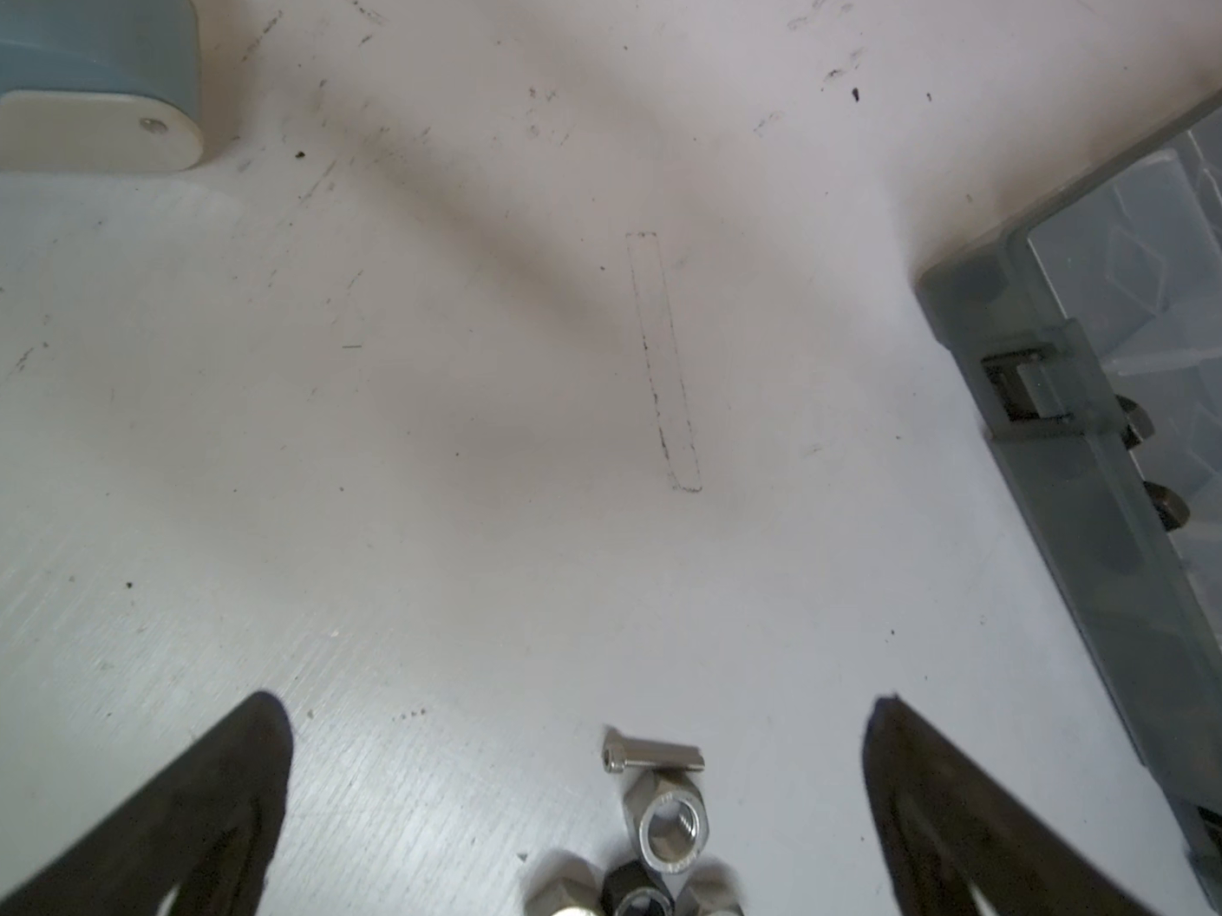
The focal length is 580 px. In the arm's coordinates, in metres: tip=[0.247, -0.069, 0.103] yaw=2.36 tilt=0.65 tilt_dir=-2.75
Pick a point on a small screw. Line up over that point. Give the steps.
Small screw: pixel (652, 758)
Going straight down, the gripper lands at: (488, 612)
Error right in the picture ≈ 0.054 m
Error up in the picture ≈ -0.046 m
Picture right, in the arm's axes = (cos(yaw), sin(yaw)) = (cos(2.36), sin(2.36)) = (-0.710, 0.704)
Picture up, in the arm's axes = (-sin(yaw), cos(yaw)) = (-0.704, -0.710)
Move = error right × picture right + error up × picture up = 0.054 × (-0.710, 0.704) + (-0.046) × (-0.704, -0.710) = (-0.006, 0.071) m
New position = tip + move = (0.247, -0.069) + (-0.006, 0.071) = (0.241, 0.002) m
Length of the move = √((-0.006)² + 0.071²) = 0.071 m
Lined up to begin with (within 0.02 m)? 0.071 ≥ 0.02, so no
